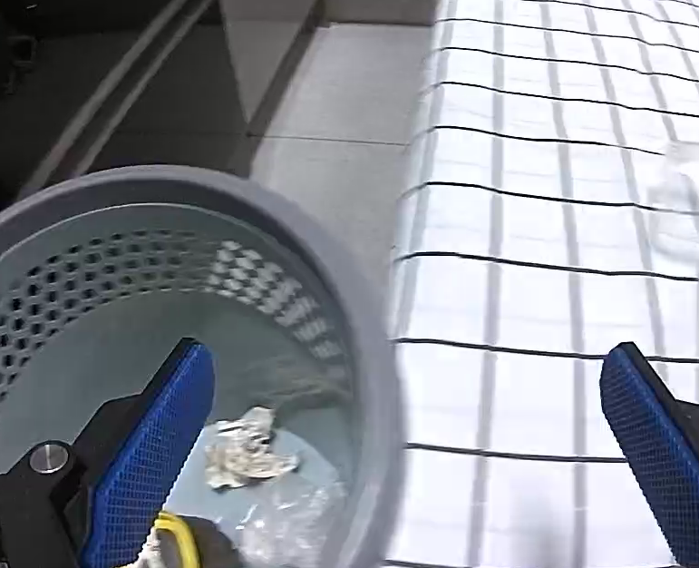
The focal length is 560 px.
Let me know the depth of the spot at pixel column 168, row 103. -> about 59.3 cm
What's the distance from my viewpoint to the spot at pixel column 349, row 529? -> about 17.0 cm
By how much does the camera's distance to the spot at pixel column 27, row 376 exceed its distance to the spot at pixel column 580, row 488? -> about 12.1 cm
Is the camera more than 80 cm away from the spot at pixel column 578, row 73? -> no
